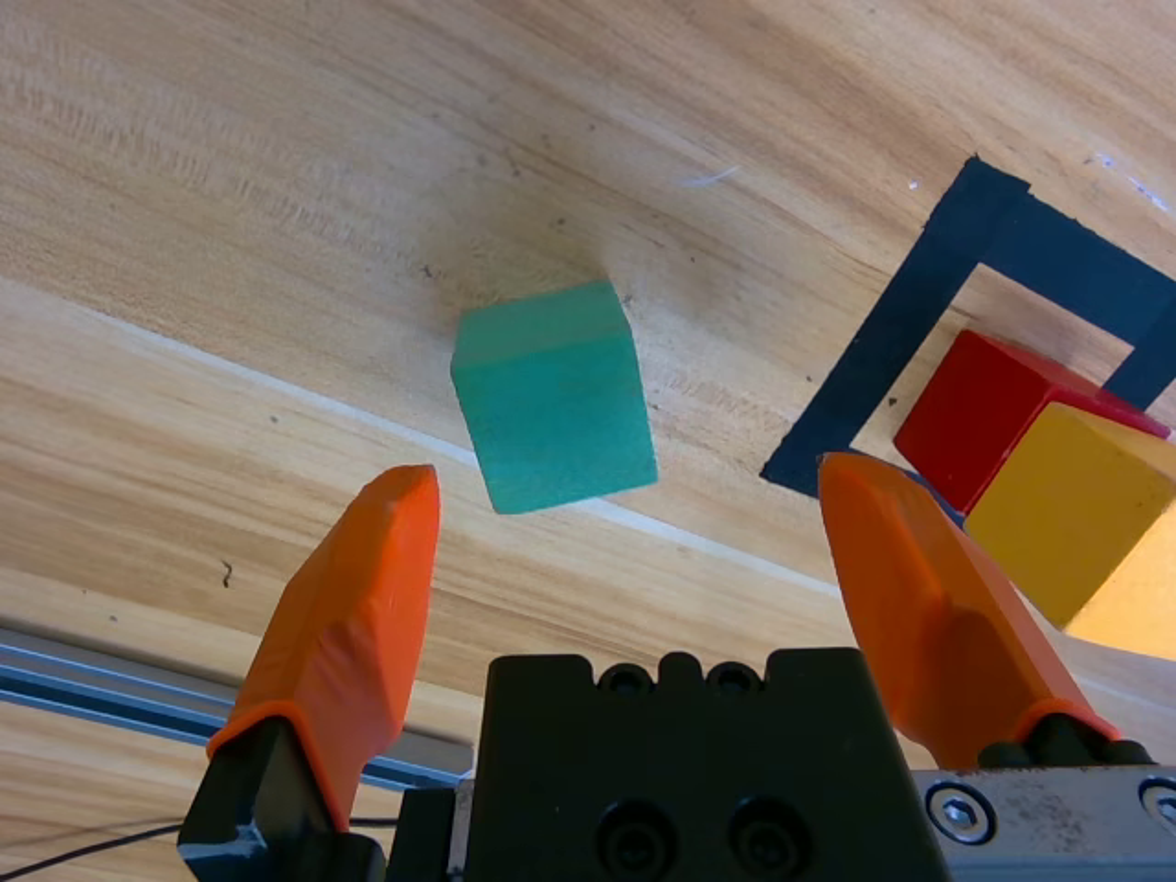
If the green cube located at (544, 372) and the yellow cube located at (1075, 519) were both pushed rightward across the camera's view, which of the green cube located at (544, 372) or the yellow cube located at (1075, 519) would be in the lead?
Options: the yellow cube | the green cube
Answer: the yellow cube
Which image direction, left or right, takes a centred tool toward the red cube located at (989, 386)?
Options: left | right
Answer: right
Which way, left or right in the camera view, would the green cube located at (544, 372) need to slide to close the horizontal gap with the red cube located at (989, 386)?
Options: left | right
Answer: right
If you scatter-plot the objects' pixel coordinates on matplotlib's default y-up axes without inverting them, which of the green cube located at (544, 372) or the yellow cube located at (1075, 519) is plotted higher?
Options: the green cube | the yellow cube
Answer: the yellow cube
